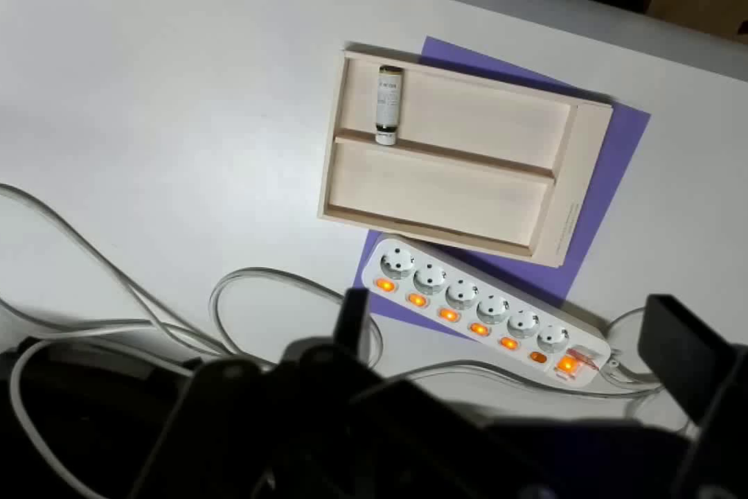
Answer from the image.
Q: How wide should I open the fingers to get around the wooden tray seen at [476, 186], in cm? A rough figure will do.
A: 18
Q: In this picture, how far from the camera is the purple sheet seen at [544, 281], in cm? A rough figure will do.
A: 62
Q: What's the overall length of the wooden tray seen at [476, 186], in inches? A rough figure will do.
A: 11
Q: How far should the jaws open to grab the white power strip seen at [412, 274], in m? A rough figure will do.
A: 0.08
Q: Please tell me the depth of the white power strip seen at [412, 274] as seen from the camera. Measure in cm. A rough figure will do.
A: 59
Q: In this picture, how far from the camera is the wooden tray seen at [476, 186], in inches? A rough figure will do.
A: 22
